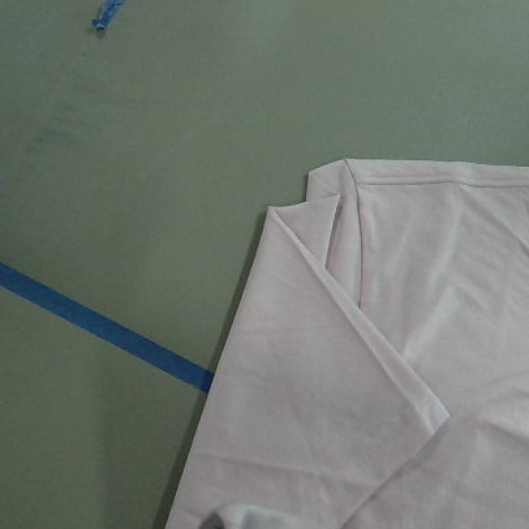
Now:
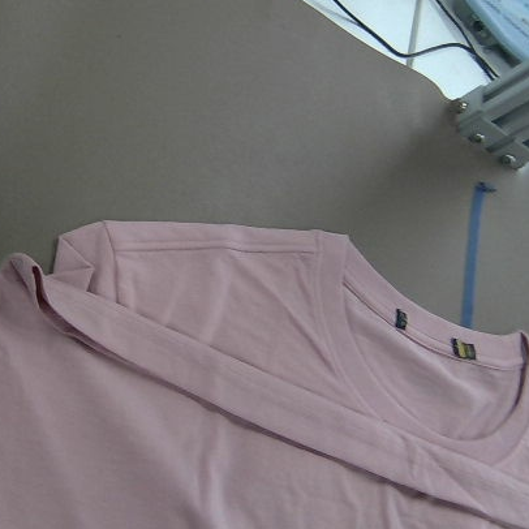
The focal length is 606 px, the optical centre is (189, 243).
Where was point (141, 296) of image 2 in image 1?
[379, 222]
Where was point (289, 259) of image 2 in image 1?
[520, 195]
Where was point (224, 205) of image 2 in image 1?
[453, 146]
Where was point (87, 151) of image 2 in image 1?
[328, 103]
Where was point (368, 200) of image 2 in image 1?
out of view
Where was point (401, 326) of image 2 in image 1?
out of view
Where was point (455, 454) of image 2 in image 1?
out of view
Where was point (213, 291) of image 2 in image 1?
[445, 220]
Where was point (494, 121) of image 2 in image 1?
out of view
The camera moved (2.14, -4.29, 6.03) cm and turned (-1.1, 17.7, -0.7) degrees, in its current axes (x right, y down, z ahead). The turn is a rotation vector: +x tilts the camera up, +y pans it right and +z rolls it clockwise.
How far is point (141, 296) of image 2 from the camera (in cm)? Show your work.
Match in image 1: (379, 222)
Lens distortion: small
Corrected for the turn = (379, 222) rotated by (1.1, -17.7, 0.7) degrees = (186, 213)
Parallax in y = 213 − 296 = -83 px
Pixels from centre = 213 − 243 = -30 px
Depth = (focal length × move down − pixels from centre × move ahead) / parallax = (606 × (-4.29) − (-30) × 6.03) / (-83) = (-2599.74 − (-180.9)) / (-83) = -2418.84 / (-83) = 29.1 cm
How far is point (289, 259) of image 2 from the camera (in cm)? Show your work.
Match in image 1: (520, 195)
Lens distortion: small
Corrected for the turn = (520, 195) rotated by (1.1, -17.7, 0.7) degrees = (307, 191)
Parallax in y = 191 − 259 = -68 px
Pixels from centre = 191 − 243 = -52 px
Depth = (focal length × move down − pixels from centre × move ahead) / parallax = (606 × (-4.29) − (-52) × 6.03) / (-68) = (-2599.74 − (-313.56)) / (-68) = -2286.18 / (-68) = 33.6 cm
